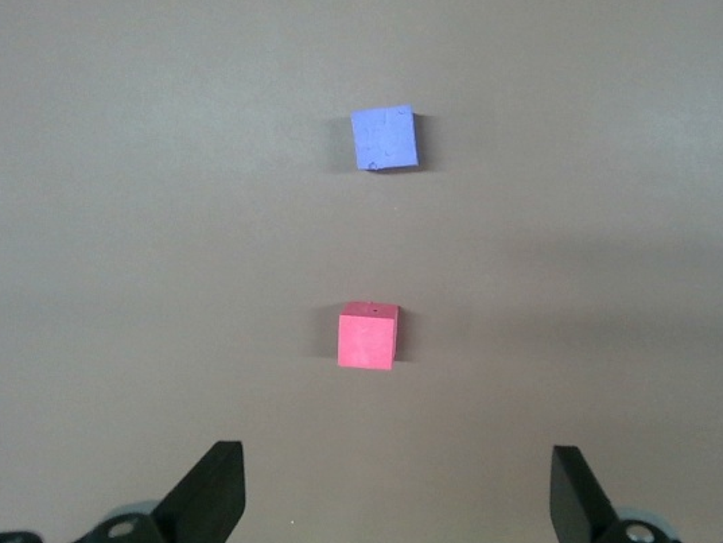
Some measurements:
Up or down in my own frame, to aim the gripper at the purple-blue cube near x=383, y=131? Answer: up
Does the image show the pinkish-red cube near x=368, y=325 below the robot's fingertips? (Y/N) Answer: N
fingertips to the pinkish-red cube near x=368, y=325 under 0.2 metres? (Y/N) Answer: N
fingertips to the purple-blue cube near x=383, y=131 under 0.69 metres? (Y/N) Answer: Y
